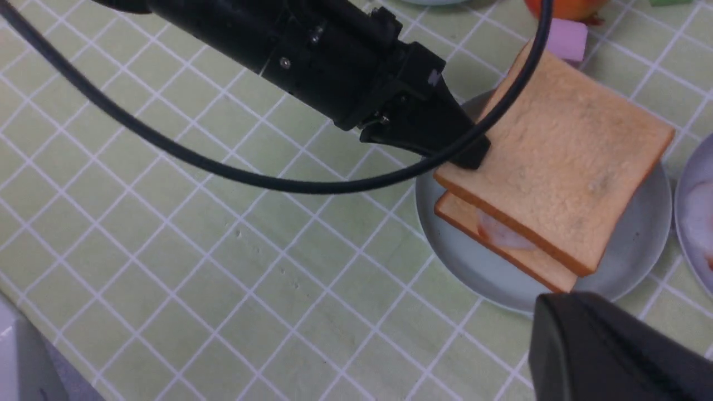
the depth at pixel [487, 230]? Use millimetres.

I'd say 372 millimetres.

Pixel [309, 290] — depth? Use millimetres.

About 398 millimetres from the camera.

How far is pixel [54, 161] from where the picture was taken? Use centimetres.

Maybe 46.1 centimetres.

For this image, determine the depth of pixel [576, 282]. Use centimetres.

Looks like 38.0 centimetres.

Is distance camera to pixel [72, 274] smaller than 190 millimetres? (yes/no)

no

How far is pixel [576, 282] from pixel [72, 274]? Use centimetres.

About 40.5 centimetres.

